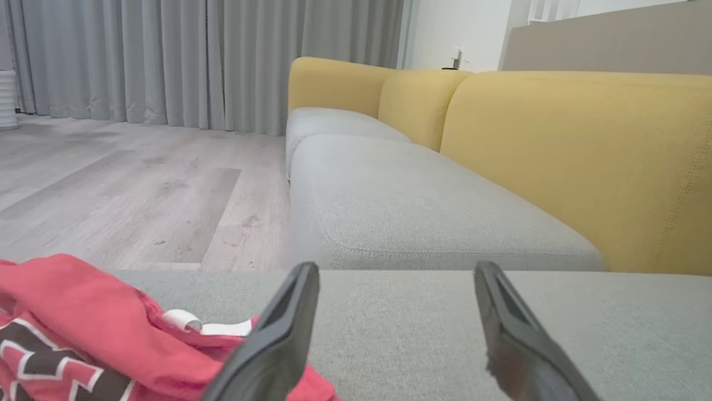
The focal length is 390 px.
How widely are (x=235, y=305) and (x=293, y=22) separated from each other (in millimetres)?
3520

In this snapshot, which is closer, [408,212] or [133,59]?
[408,212]

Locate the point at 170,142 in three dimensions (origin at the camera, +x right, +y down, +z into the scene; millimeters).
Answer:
(-1271, -392, 2883)

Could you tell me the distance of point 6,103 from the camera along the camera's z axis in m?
2.668

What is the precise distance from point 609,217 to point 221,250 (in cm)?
111.4

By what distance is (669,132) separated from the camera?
656mm

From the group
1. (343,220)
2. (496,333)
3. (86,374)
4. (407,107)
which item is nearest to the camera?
(496,333)

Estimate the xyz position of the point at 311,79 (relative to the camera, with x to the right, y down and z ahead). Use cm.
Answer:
(-29.2, -80.9, 279.7)

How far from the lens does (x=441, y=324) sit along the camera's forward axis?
330 millimetres

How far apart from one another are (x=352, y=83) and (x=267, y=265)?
6.113 feet

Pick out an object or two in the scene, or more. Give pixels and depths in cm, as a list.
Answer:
- garment (44, 389): 19.5 cm
- yellow backrest (620, 164): 74.5 cm

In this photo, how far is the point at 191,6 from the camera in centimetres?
333.0

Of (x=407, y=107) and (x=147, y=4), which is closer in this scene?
(x=407, y=107)

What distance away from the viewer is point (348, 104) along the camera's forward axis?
282.7cm

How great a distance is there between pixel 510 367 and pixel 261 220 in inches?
62.16

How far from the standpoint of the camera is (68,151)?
234.5cm

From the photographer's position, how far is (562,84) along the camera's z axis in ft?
3.263

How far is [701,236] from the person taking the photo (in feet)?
2.091
